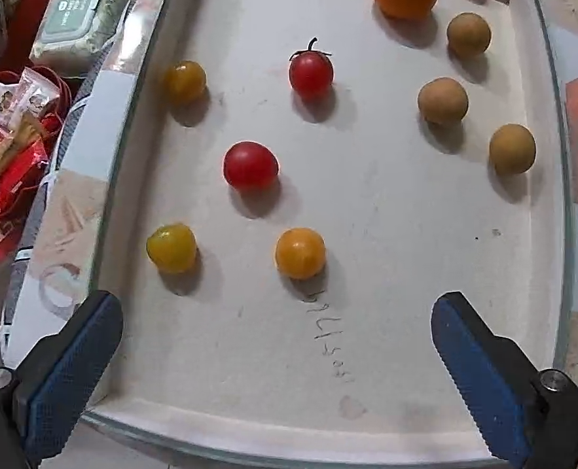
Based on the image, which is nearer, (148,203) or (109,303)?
(109,303)

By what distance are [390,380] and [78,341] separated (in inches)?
5.58

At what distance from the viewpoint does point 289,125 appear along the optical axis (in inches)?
7.56

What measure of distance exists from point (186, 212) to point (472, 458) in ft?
0.580

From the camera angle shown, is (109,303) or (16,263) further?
(16,263)

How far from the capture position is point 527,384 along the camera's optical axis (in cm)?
7.0

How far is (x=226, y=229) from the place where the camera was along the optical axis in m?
0.185

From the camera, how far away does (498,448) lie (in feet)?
0.228

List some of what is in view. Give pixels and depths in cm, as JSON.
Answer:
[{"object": "white shallow box lid", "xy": [403, 363], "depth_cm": 17.9}, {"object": "wet-wipe pack", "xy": [82, 16], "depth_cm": 34.9}]

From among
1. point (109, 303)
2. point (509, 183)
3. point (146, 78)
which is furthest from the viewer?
point (509, 183)

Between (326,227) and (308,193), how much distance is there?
18mm

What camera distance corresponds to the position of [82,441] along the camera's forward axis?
71.8 cm

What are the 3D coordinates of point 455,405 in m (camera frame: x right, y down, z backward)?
(0.082, 0.088, -0.177)

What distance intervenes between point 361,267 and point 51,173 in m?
0.176

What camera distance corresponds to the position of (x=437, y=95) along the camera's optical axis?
175 millimetres

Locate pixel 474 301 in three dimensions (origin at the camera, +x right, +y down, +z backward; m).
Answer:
(0.091, 0.035, -0.183)

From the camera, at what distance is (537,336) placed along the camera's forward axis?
17.1cm

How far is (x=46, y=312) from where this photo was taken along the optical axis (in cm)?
18.5
